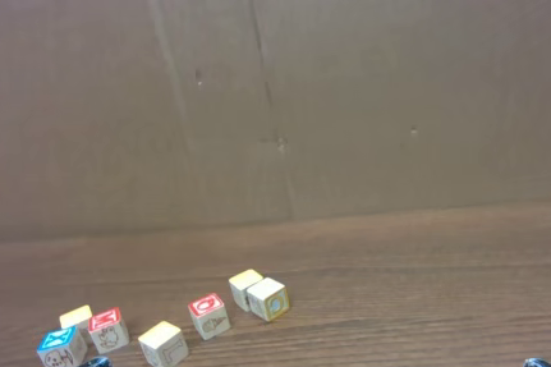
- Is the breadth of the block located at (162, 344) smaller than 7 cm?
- yes
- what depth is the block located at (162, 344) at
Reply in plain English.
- It's 37.6 cm away.
